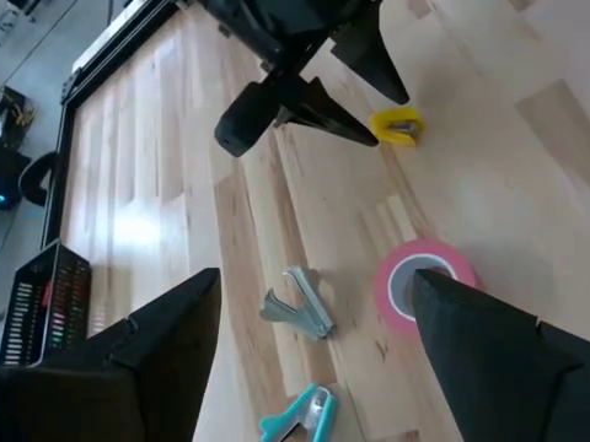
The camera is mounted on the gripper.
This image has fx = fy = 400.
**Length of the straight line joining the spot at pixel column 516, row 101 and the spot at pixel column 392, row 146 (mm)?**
About 89 mm.

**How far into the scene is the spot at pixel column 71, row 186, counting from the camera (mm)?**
About 646 mm.

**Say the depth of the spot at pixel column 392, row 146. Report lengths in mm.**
About 321 mm.

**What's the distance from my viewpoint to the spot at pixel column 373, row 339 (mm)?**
About 274 mm.

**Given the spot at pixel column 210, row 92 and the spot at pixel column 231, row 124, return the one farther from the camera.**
The spot at pixel column 210, row 92.

